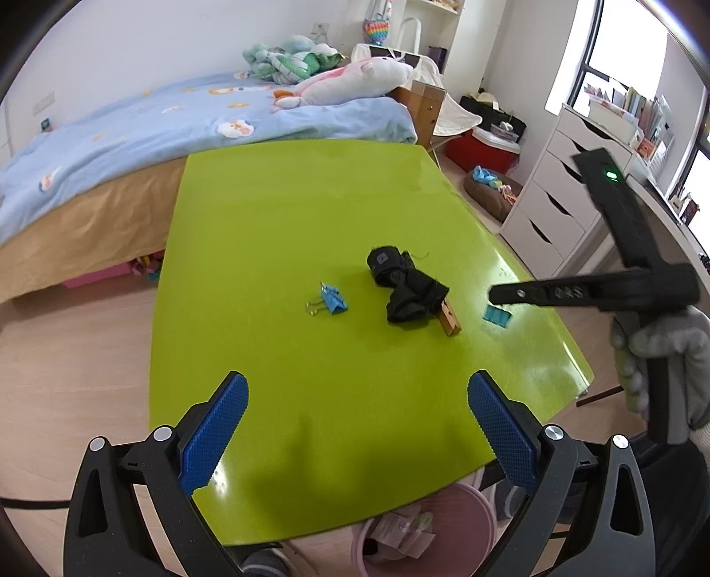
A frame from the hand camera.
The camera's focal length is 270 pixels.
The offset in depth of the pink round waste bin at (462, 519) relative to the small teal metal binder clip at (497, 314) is 102 mm.
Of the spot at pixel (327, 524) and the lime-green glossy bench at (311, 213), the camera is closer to the spot at pixel (327, 524).
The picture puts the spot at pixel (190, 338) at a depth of 197 mm.
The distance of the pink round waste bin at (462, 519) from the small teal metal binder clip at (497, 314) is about 375 mm.
